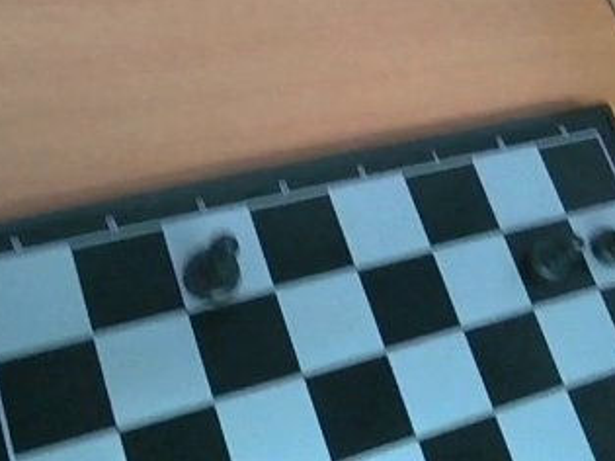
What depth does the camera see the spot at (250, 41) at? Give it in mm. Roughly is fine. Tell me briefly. The depth is 321 mm.
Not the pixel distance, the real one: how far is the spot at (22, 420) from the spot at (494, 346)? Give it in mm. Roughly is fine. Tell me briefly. The distance is about 164 mm.
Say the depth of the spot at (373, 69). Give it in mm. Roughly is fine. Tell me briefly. The camera is 332 mm from the spot at (373, 69).
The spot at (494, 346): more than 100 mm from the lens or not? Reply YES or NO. YES.
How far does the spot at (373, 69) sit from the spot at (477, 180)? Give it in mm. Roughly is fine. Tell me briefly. 69 mm or so.
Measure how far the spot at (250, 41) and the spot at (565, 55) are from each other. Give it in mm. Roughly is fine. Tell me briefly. It comes to 150 mm.
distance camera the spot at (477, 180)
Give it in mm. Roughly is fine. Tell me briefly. Estimated at 304 mm.
